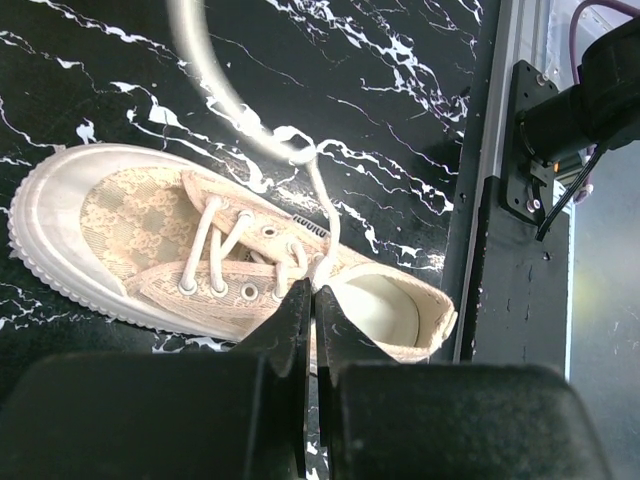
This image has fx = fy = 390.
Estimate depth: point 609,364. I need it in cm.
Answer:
41.2 cm
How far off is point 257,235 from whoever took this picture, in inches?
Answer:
8.2 in
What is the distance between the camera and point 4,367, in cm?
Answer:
19.8 cm
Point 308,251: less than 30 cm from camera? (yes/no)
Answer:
yes
